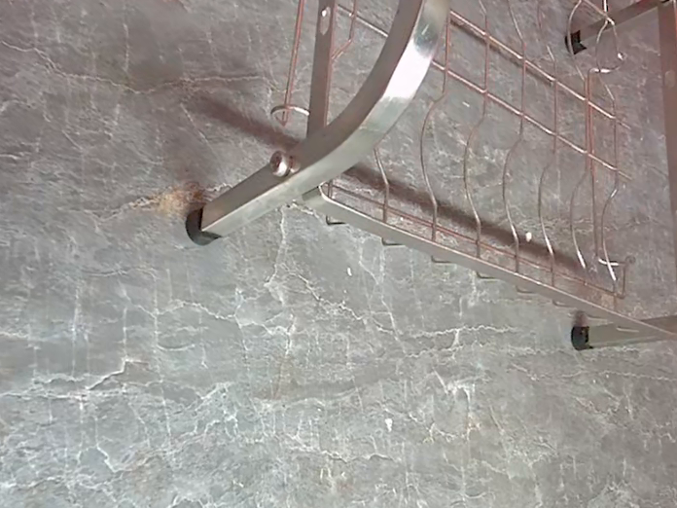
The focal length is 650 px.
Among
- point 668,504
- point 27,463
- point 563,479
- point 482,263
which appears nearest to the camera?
point 27,463

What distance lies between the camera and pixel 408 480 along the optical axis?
1.201ft

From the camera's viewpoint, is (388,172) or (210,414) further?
(388,172)

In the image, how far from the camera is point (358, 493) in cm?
34.2

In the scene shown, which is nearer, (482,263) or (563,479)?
(482,263)

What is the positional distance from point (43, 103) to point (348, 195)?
0.554 ft

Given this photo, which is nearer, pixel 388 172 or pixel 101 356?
pixel 101 356

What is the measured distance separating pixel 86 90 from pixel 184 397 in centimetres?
13.4

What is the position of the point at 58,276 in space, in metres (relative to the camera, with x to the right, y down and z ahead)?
(-0.115, 0.009, 0.261)

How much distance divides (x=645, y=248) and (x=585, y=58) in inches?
6.26

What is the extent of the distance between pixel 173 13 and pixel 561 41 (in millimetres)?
356

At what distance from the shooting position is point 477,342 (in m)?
0.422

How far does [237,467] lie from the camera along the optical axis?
0.300 m

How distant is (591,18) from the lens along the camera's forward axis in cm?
59.1

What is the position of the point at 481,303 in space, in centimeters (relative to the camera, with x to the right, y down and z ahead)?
(8.9, 2.9, 43.0)

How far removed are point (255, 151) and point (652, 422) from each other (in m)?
0.393

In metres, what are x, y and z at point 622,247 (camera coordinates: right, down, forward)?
(0.229, -0.006, 0.556)

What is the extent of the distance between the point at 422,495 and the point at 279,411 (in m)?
0.105

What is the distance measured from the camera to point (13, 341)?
24.6 cm

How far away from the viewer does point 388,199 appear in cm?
39.1

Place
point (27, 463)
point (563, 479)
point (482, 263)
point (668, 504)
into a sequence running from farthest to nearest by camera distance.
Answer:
point (668, 504) → point (563, 479) → point (482, 263) → point (27, 463)

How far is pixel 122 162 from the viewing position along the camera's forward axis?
286 millimetres

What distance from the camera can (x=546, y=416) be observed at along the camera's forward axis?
45.5 cm
